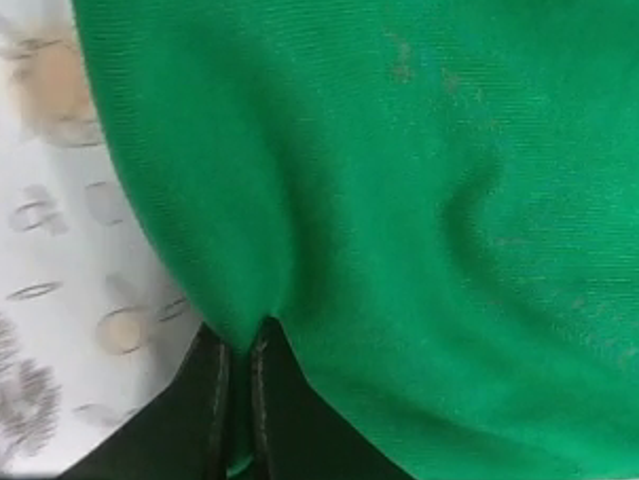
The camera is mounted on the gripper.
how far away is the spot at pixel (331, 445) from the camera in this shot
I need it in mm. Digits only.
Answer:
89
how far away is the spot at pixel (202, 294) from the camera in this shot
I need it in mm. Digits only.
Answer:
142
how far away is the spot at pixel (267, 343) from the camera in this shot
I need it in mm. Digits only.
Answer:
128
